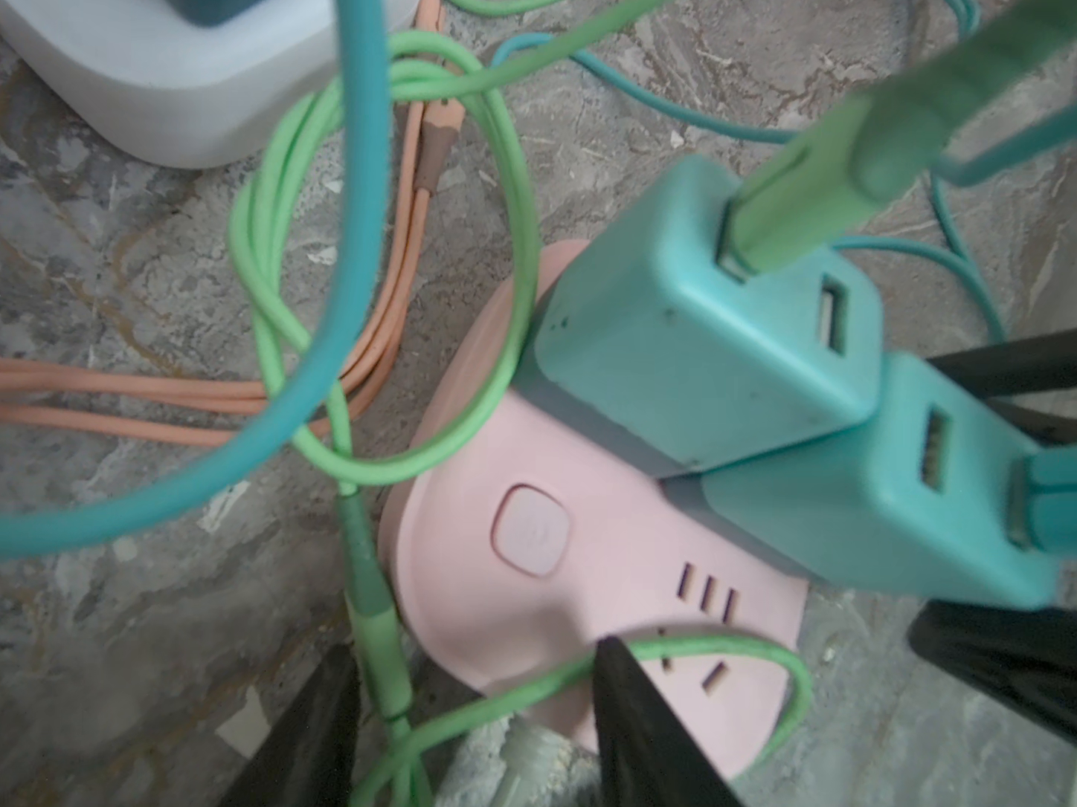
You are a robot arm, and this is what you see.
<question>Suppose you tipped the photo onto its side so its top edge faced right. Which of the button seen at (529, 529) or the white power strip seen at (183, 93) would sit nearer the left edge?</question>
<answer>The button</answer>
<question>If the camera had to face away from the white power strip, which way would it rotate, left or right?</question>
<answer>Right</answer>
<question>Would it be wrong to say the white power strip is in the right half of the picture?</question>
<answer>Yes</answer>
